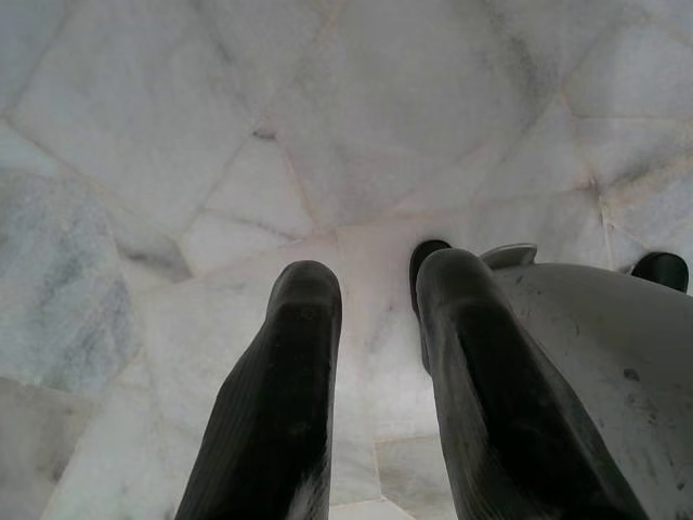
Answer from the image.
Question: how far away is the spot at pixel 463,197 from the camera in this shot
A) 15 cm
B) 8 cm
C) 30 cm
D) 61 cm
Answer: D)

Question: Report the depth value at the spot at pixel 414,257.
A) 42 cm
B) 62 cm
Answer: B)

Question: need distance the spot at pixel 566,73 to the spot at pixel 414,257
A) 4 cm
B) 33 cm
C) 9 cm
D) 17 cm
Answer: B)

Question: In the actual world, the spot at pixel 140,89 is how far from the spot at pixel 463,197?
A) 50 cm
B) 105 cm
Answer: A)

